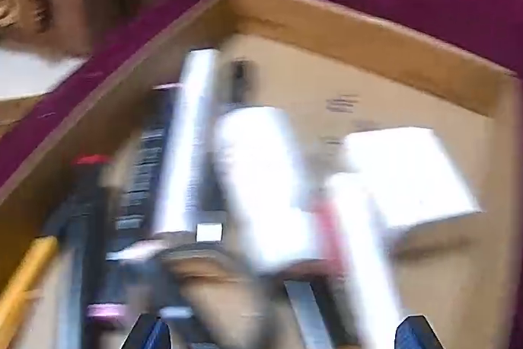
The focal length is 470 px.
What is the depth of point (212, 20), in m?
0.30
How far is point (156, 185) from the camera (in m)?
0.21
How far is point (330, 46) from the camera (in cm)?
31.0
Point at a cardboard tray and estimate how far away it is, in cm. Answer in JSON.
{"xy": [365, 33], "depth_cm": 29.3}
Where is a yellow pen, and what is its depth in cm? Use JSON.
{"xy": [7, 308], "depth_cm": 17.6}
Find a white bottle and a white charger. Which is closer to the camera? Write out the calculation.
White bottle: at (266, 193), depth ≈ 19.5 cm
White charger: at (411, 171), depth ≈ 21.7 cm
Comparison: 19.5 < 21.7
Closer to the camera: white bottle
